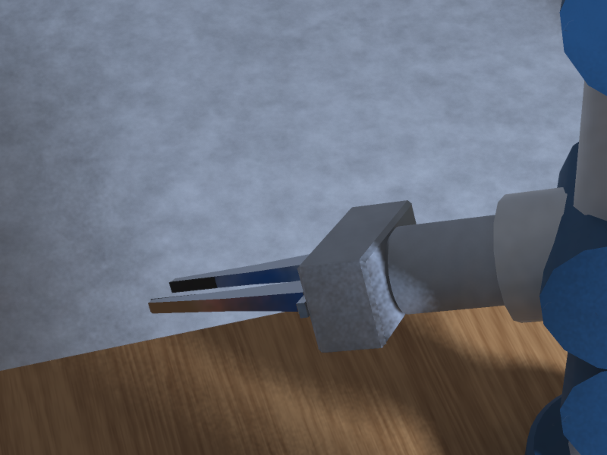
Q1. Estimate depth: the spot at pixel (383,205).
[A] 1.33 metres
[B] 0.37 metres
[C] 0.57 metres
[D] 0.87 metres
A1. [D]

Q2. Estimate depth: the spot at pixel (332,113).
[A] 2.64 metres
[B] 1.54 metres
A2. [A]

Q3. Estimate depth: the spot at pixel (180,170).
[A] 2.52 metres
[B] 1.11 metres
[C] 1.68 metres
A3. [A]

